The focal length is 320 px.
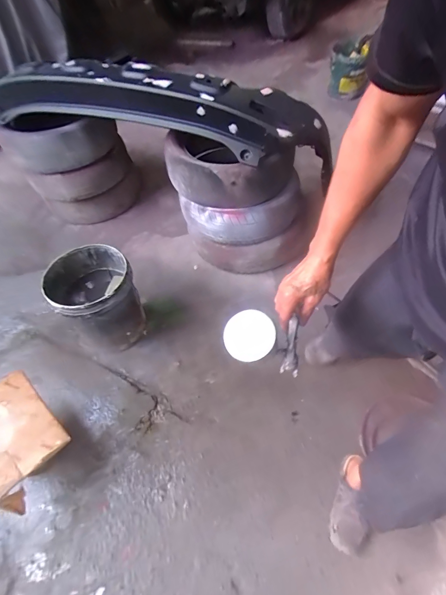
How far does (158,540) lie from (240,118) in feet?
4.417

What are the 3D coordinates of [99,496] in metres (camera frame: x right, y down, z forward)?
(-0.387, 0.622, 1.015)

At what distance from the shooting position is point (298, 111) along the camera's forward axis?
1125 millimetres

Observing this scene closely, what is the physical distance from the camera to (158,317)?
1416mm

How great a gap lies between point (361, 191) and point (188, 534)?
1028mm

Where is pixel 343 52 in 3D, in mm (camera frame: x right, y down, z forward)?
(852, -1726, 2265)

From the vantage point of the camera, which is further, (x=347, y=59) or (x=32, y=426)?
(x=347, y=59)

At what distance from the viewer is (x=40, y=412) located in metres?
0.978

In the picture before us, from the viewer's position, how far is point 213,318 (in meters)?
1.415

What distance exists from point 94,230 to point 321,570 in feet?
5.653

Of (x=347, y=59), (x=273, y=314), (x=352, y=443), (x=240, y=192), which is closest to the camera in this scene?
(x=352, y=443)

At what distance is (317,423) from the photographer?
1146mm

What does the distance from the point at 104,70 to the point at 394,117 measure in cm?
117.3

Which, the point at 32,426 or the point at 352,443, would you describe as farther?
the point at 352,443

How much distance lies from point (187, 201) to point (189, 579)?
126.2 centimetres

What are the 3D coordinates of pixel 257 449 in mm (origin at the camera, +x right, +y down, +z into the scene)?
(119, 522, 1111)

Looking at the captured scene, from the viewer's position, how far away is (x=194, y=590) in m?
0.871

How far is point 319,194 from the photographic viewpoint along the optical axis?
145.0cm

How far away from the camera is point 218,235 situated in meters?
1.380

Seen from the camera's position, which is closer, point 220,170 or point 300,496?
point 300,496

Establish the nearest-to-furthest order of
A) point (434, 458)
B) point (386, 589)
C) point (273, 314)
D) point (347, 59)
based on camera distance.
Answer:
point (434, 458) < point (386, 589) < point (273, 314) < point (347, 59)

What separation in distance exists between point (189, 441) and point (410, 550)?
0.722 m

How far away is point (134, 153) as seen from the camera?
2.023m
